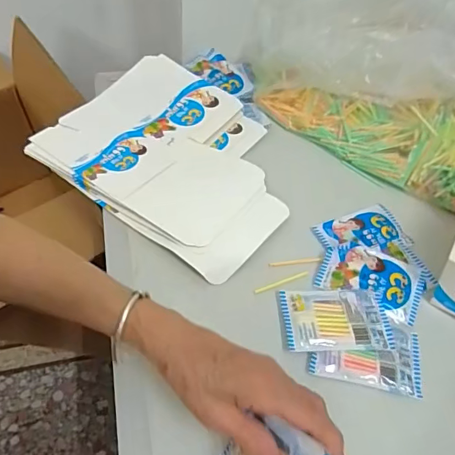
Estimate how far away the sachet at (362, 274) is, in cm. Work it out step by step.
Edges: (323, 258), (421, 299)
Physical size: about 11.1 cm
Apparent size = sqrt((421 - 323)^2 + (299 - 258)^2) = 106 px
Focal length: about 430 px
Distance = focal length * physical size / apparent size = 430 * 11.1 / 106 = 45.0 cm
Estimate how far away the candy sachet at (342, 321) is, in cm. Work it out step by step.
Edges: (279, 322), (387, 317)
Physical size: about 10.5 cm
Apparent size = sqrt((387 - 279)^2 + (322 - 317)^2) = 108 px
Distance = focal length * physical size / apparent size = 430 * 10.5 / 108 = 41.8 cm
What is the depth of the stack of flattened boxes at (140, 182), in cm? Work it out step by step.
Edges: (92, 99), (276, 228)
Physical size: about 28.1 cm
Apparent size = sqrt((276 - 92)^2 + (228 - 99)^2) = 225 px
Distance = focal length * physical size / apparent size = 430 * 28.1 / 225 = 53.7 cm
